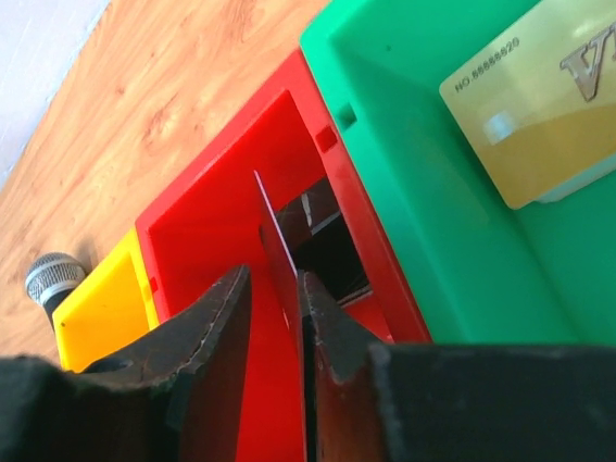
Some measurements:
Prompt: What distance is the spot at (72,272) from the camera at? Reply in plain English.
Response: Looks like 41.0 centimeters.

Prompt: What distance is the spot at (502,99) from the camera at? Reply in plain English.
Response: Looks like 15.7 centimeters.

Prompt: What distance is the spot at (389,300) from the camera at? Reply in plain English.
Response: Looks like 12.5 centimeters.

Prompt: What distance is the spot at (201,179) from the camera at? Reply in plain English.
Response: Looks like 18.6 centimeters.

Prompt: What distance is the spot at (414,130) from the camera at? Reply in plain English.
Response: Looks like 14.4 centimeters.

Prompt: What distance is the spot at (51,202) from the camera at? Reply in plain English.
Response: Looks like 50.0 centimeters.

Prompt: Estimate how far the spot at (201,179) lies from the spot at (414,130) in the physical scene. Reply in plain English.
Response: Just about 8.7 centimeters.

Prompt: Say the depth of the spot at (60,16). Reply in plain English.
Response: Estimated at 41.0 centimeters.

